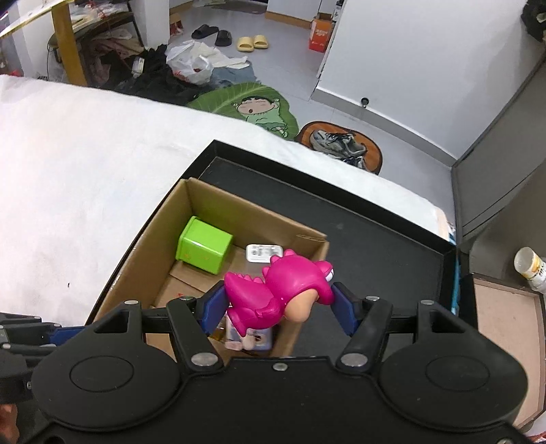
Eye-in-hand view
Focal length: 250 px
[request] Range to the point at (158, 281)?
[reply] 10.0 inches
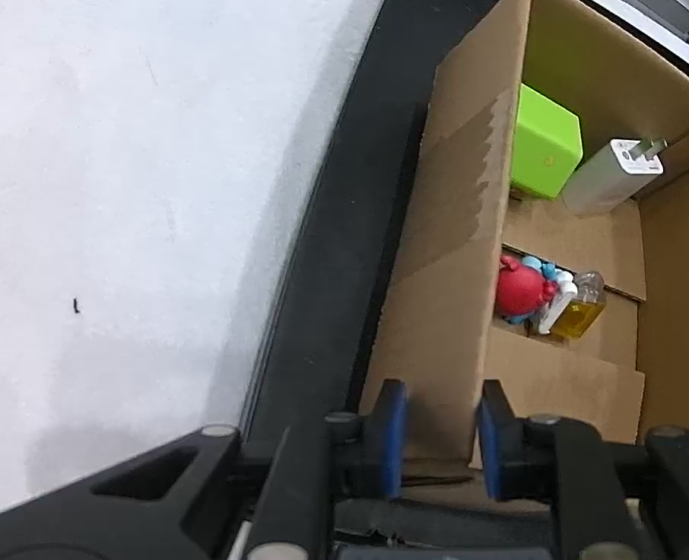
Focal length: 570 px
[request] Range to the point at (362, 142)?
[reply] 10.6 inches
